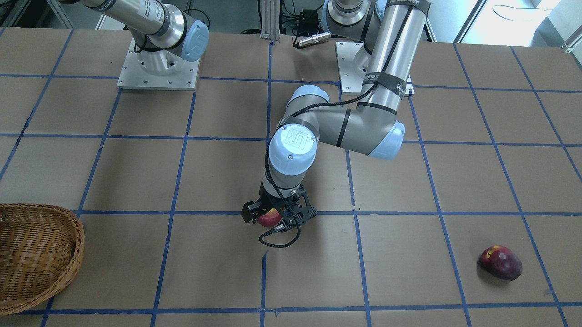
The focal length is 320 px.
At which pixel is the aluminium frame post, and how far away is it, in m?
(270, 10), 1.092 m
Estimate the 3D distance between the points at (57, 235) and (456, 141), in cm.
114.5
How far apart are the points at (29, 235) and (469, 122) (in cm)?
129.0
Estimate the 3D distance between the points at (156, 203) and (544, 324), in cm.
100.5
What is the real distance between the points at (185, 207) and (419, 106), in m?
0.81
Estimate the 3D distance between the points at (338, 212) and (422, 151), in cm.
34.6
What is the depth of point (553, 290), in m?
0.79
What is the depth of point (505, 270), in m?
0.74
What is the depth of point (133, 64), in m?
1.09
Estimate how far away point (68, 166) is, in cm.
89.6
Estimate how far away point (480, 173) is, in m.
0.95
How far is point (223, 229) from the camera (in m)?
0.83
